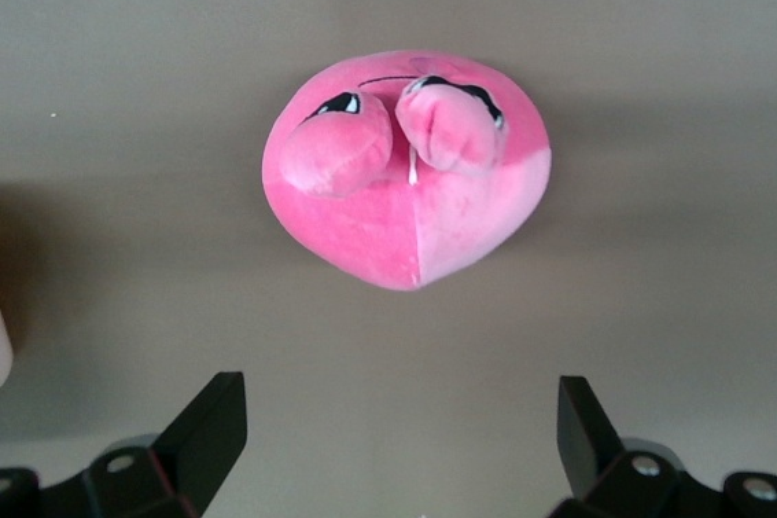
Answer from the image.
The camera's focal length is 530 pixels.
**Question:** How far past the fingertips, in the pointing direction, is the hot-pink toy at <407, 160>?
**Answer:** 0.112 m

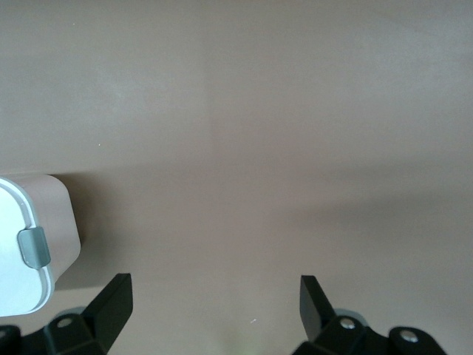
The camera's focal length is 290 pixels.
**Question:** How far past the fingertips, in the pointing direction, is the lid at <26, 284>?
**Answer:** 0.274 m

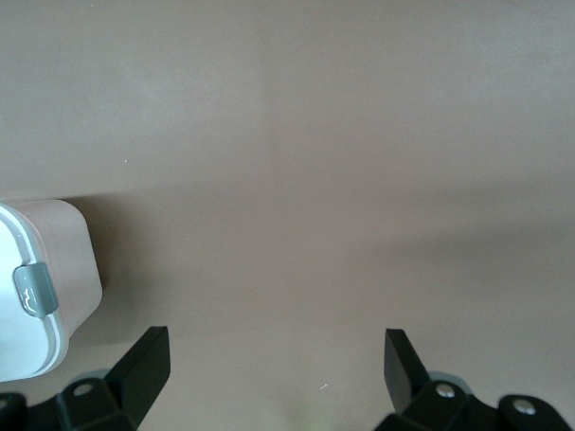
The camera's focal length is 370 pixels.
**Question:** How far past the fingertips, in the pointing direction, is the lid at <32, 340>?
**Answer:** 0.271 m

